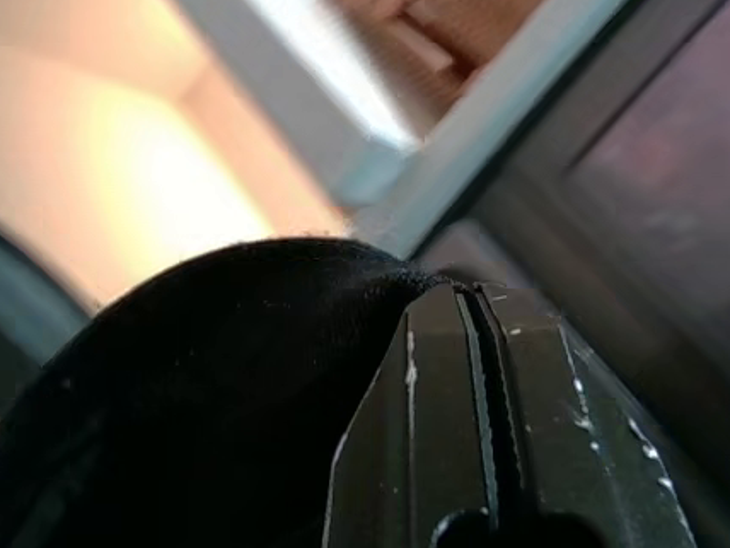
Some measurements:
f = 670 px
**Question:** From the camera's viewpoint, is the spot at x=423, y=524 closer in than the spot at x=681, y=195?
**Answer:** Yep

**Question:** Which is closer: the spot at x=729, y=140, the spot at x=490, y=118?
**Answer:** The spot at x=729, y=140

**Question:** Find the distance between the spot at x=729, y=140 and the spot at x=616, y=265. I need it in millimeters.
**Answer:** ~64 mm

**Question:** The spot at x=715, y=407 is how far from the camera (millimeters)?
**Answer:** ~246 mm

